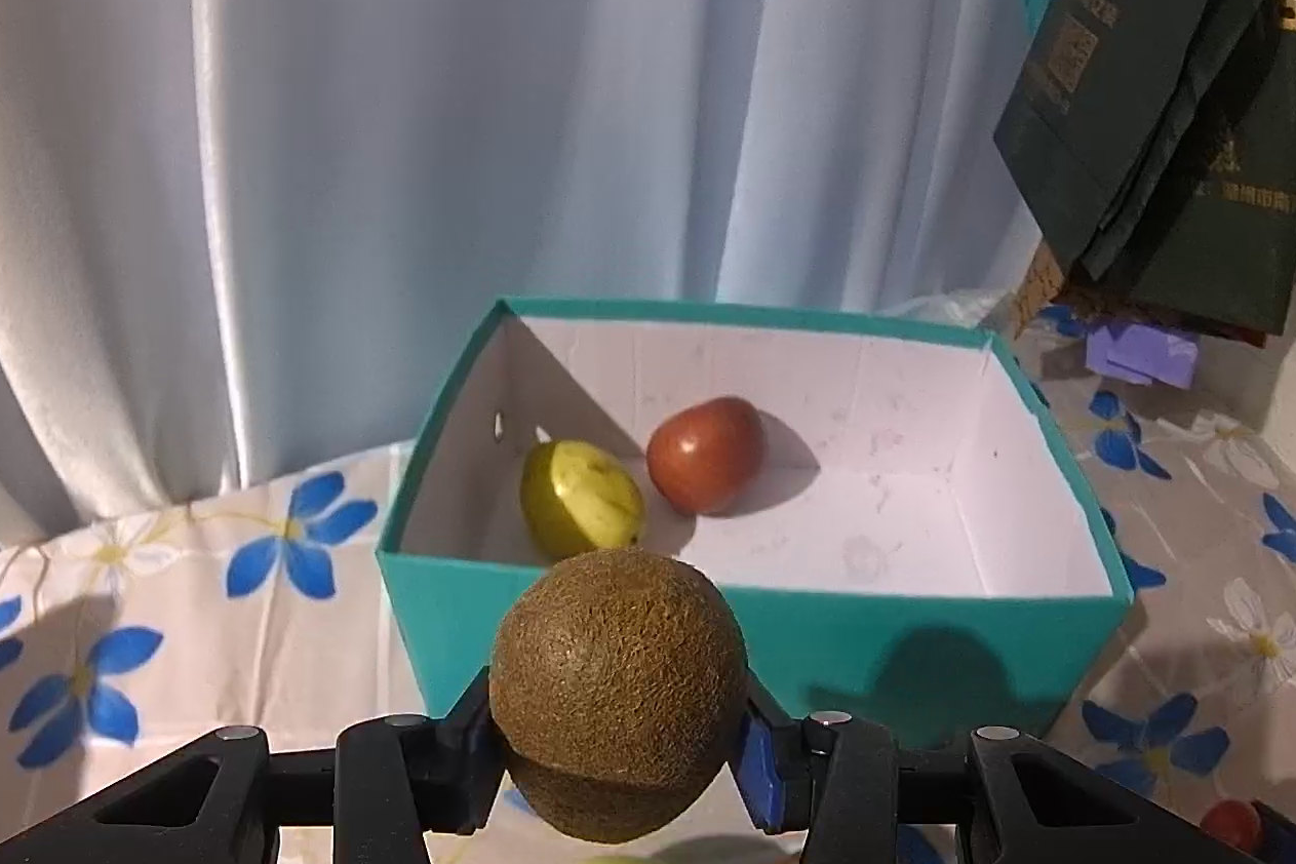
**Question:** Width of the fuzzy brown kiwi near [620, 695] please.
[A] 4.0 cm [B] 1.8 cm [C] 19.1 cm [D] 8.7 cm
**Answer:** [A] 4.0 cm

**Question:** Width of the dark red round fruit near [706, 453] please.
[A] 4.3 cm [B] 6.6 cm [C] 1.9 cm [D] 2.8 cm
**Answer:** [B] 6.6 cm

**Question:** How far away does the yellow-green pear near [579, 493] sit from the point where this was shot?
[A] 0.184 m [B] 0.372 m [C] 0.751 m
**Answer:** [B] 0.372 m

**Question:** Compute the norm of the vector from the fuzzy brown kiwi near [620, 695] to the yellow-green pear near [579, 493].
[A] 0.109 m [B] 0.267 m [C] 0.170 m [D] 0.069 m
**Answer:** [B] 0.267 m

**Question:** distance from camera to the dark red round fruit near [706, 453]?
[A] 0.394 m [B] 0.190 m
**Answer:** [A] 0.394 m

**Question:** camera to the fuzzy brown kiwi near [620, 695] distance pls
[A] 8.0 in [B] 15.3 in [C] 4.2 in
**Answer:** [C] 4.2 in

